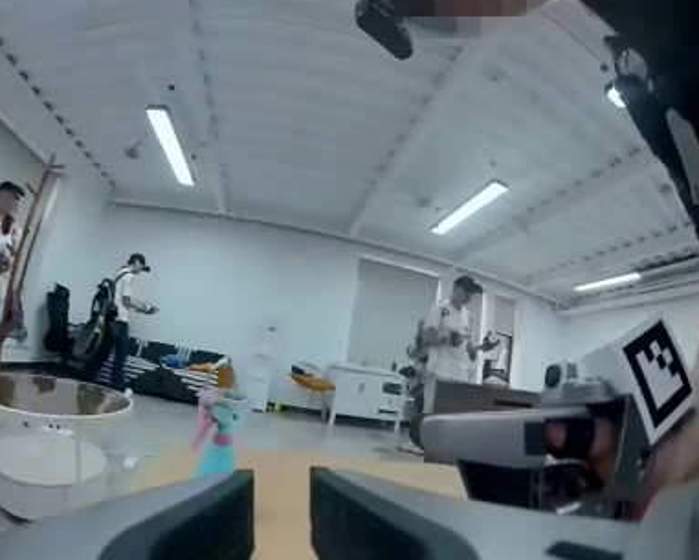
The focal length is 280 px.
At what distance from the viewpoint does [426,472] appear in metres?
0.717

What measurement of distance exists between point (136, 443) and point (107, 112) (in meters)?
3.151

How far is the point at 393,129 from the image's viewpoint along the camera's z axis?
2.512 metres

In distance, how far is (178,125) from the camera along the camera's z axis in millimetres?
2370

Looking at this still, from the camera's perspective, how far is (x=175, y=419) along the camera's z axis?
5.991ft

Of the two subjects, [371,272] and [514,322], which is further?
[514,322]

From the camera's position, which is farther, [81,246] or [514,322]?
[514,322]

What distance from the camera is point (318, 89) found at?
2129 mm

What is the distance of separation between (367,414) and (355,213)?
2682 millimetres

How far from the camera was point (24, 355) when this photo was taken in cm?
164.9

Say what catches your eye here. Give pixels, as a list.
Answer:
- bottle (217, 430)

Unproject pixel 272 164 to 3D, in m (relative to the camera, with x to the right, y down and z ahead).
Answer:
(-0.821, -1.347, 3.058)

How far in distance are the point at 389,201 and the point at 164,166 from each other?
9.401 ft

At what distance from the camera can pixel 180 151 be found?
224.4 cm

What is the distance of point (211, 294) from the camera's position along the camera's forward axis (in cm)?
345.2

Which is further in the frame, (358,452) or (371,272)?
(371,272)

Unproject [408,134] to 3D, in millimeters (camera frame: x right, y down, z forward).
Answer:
(560, -1309, 2515)

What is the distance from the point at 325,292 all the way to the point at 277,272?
2.431 feet
